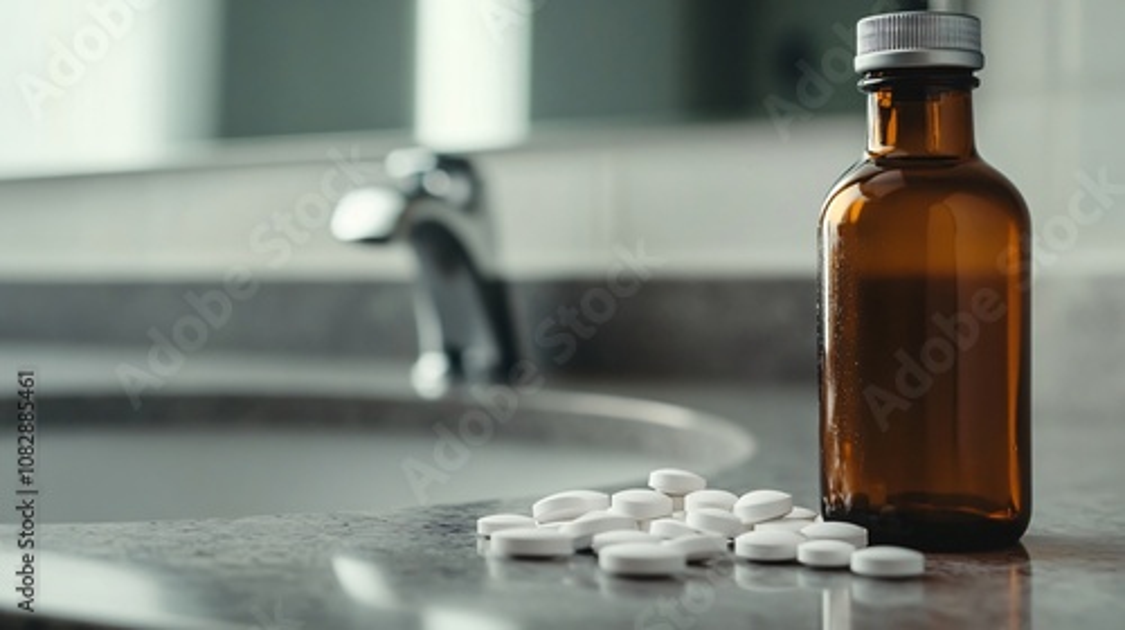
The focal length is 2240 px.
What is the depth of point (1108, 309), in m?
0.83
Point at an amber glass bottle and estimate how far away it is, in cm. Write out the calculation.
Pixel: (923, 304)
Edges: (914, 12), (932, 547)
Apparent span = √((932 − 914)² + (547 − 12)²) = 535 px
Physical span ≈ 12.1 cm
Distance = focal length × physical span / apparent span = 2240 × 12.1 / 535 = 50.7 cm
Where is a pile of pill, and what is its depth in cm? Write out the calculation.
Pixel: (689, 532)
Edges: (478, 523), (923, 559)
Apparent span = √((923 − 478)² + (559 − 523)²) = 446 px
Physical span ≈ 10.0 cm
Distance = focal length × physical span / apparent span = 2240 × 10.0 / 446 = 50.2 cm
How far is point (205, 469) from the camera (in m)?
0.92
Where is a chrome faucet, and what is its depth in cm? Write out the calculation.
Pixel: (442, 264)
Edges: (399, 151), (484, 381)
Apparent span = √((484 − 399)² + (381 − 151)²) = 245 px
Physical span ≈ 10.8 cm
Distance = focal length × physical span / apparent span = 2240 × 10.8 / 245 = 98.7 cm
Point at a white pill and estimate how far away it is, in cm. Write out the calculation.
Pixel: (642, 561)
Edges: (599, 559), (685, 561)
Apparent span = √((685 − 599)² + (561 − 559)²) = 86 px
Physical span ≈ 1.8 cm
Distance = focal length × physical span / apparent span = 2240 × 1.8 / 86 = 46.9 cm
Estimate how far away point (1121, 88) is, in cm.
84.3
